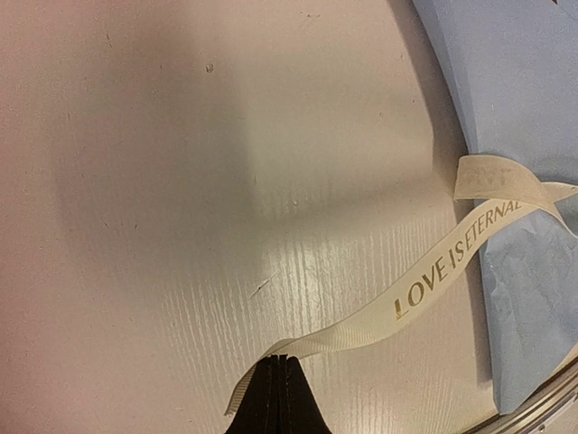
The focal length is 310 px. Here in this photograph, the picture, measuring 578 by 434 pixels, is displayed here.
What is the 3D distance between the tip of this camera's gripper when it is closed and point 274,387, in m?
0.022

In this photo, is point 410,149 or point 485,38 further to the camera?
point 410,149

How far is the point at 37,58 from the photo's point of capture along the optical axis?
4.87 inches

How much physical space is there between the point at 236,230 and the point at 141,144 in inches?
2.59

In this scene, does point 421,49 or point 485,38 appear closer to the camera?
point 485,38

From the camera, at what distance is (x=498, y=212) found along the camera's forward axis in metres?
0.142

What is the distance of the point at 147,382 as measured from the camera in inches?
6.39

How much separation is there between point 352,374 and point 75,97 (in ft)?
0.779

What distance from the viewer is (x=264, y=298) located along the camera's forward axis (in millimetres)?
163

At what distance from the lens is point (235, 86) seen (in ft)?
0.474

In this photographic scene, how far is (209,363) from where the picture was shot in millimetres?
166

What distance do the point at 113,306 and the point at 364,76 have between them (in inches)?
7.48

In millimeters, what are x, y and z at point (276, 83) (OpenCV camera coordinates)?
(-2, -65, 147)

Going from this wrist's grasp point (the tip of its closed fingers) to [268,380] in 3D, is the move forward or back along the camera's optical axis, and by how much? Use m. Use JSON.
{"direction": "back", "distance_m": 0.018}

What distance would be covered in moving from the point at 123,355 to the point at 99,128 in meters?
0.133

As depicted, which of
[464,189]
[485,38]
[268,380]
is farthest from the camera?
[464,189]

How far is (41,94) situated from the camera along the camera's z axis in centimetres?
12.8

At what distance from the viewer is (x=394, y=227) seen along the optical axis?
168 millimetres

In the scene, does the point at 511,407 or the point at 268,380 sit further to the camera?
the point at 511,407

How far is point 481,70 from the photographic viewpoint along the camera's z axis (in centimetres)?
12.3

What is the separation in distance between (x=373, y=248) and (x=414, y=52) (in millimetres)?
118

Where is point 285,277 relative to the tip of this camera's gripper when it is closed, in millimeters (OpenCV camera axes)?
(2, -16, 69)

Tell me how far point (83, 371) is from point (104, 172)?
0.133 m

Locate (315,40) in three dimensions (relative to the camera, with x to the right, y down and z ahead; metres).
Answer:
(0.018, -0.091, 0.146)

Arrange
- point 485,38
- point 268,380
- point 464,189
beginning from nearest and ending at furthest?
point 268,380 → point 485,38 → point 464,189

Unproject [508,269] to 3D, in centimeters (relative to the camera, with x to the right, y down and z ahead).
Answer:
(13.7, 3.5, 14.9)

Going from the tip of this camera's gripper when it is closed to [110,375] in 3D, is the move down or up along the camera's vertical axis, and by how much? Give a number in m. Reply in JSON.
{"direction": "down", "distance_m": 0.054}
